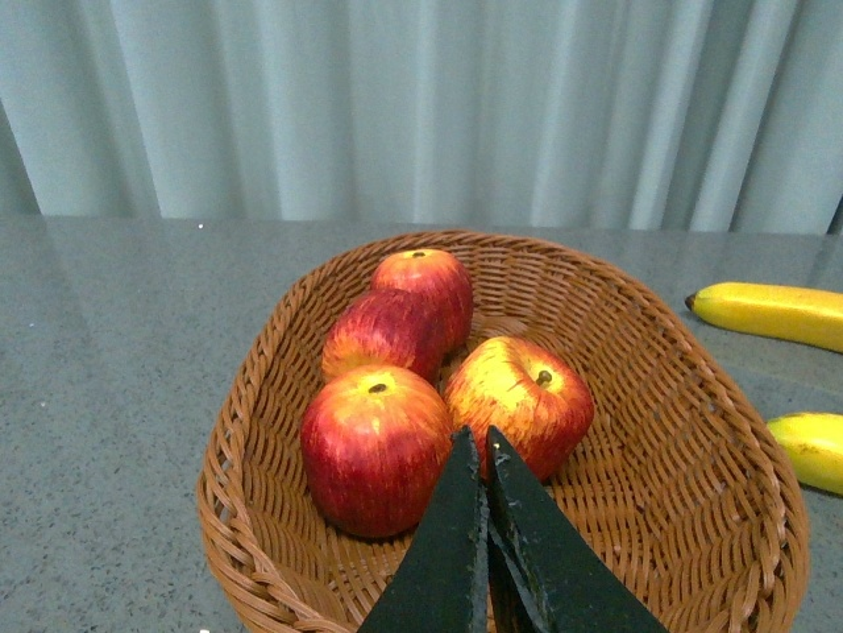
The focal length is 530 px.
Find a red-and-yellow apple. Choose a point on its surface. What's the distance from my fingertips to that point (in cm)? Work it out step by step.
Where the fingertips would meet: pixel (467, 435), depth ≈ 10.2 cm
Red-and-yellow apple: pixel (376, 427), depth ≈ 20.7 cm
Ahead = object depth − fingertip depth = 20.7 − 10.2 = 10.5 cm
Right of the fingertips ≈ -2.7 cm
Down from the fingertips ≈ 1.9 cm
Straight-line distance = √(ahead² + right² + down²) = √(10.5² + (-2.7)² + 1.9²) = 11.0 cm
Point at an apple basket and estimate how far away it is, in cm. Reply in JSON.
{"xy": [677, 487], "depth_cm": 23.6}
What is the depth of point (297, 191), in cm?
61.5
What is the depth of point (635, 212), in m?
0.620
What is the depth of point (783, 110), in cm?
56.9
